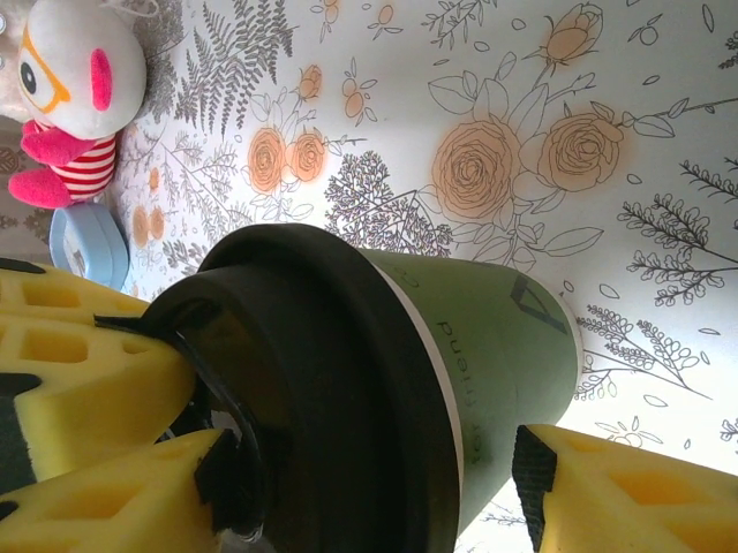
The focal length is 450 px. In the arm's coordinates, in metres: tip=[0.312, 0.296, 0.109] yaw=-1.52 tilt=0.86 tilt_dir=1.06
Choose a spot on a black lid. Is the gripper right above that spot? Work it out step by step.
Black lid: at (303, 346)
Where the gripper would land: (378, 447)
Error right in the picture ≈ 0.005 m (measured parallel to the ground, though from here the point appears left of the landing spot)
Error up in the picture ≈ 0.025 m
Picture right, in the arm's axes = (cos(yaw), sin(yaw)) = (cos(-1.52), sin(-1.52)) = (0.051, -0.999)
Picture up, in the arm's axes = (-sin(yaw), cos(yaw)) = (0.999, 0.051)
Move = error right × picture right + error up × picture up = 0.005 × (0.051, -0.999) + 0.025 × (0.999, 0.051) = (0.025, -0.004) m
New position = tip + move = (0.312, 0.296) + (0.025, -0.004) = (0.337, 0.292) m
Distance to move = √(0.025² + (-0.004)²) = 0.025 m
Lined up (within 0.02 m)? 0.025 ≥ 0.02, so no
